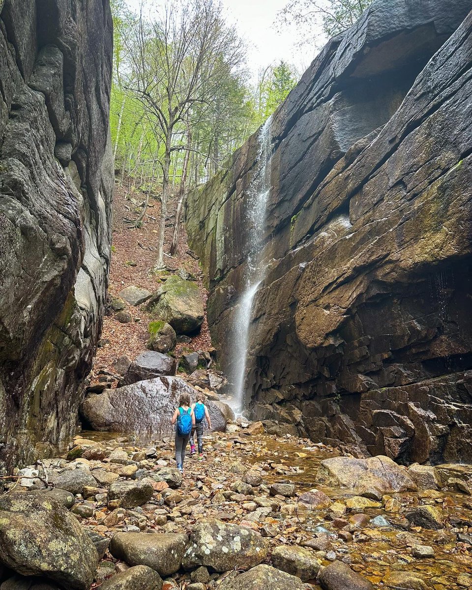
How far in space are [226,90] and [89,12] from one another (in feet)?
61.6

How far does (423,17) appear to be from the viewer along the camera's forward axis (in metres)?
11.9

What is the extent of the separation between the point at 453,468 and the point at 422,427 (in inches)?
41.2

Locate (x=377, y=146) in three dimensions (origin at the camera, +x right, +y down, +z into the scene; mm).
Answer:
(4400, -4598, 10531)

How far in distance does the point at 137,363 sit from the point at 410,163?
1041cm

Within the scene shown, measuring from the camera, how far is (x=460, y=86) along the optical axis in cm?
802

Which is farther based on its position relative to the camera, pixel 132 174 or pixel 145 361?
pixel 132 174

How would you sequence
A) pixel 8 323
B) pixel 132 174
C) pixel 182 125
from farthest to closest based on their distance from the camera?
pixel 132 174 > pixel 182 125 > pixel 8 323

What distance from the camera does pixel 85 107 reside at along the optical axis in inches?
317

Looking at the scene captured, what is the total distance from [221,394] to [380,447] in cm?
830

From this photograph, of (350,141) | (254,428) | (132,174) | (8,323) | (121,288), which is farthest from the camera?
(132,174)

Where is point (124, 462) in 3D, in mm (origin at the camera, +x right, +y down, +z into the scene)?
(-2048, 3074, 6215)

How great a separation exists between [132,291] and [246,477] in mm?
14482

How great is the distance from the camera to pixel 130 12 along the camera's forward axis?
2570 cm

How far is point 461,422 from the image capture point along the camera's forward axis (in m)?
6.79

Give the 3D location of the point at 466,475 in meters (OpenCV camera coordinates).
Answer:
(4.06, 3.18, 5.97)

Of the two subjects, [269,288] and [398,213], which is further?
[269,288]

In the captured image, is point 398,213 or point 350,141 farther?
point 350,141

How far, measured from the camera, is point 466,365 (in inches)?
286

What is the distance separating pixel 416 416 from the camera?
7398 millimetres

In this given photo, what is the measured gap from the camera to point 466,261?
7.27 meters

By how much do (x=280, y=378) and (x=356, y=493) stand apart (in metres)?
6.71

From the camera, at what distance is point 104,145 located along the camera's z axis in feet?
36.2
